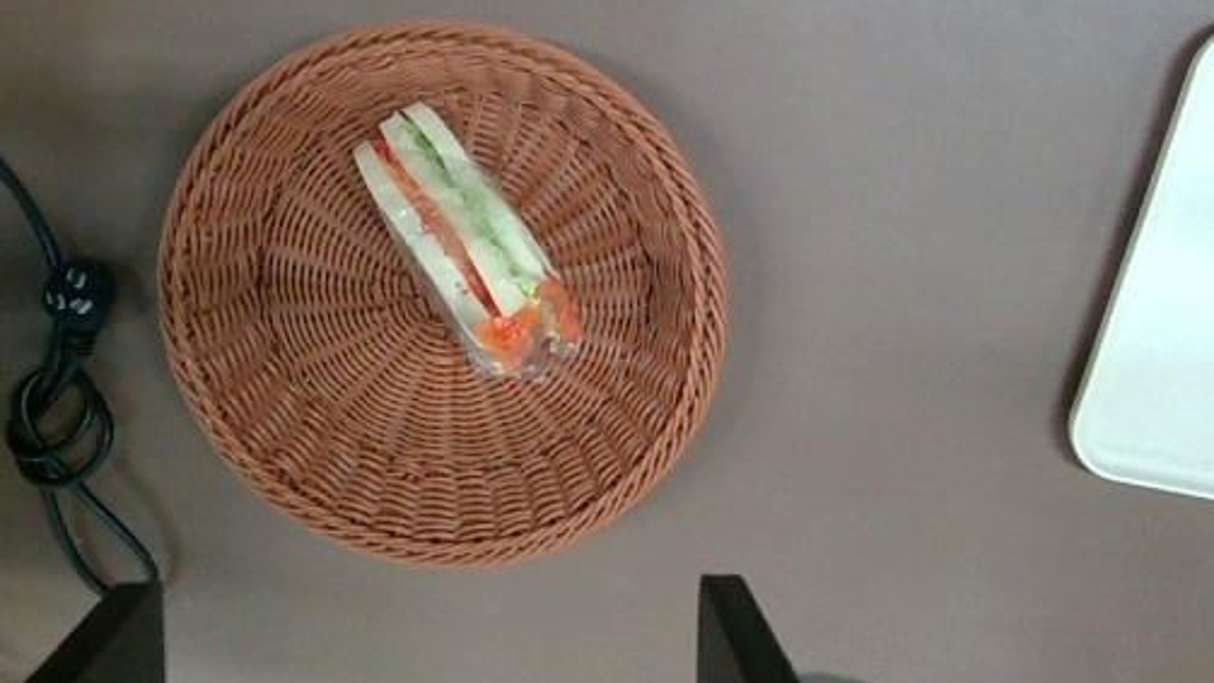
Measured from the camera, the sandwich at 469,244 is 0.421 meters away.
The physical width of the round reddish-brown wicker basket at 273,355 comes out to 0.290 meters.
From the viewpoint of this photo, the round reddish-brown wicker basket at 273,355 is 0.532 meters away.
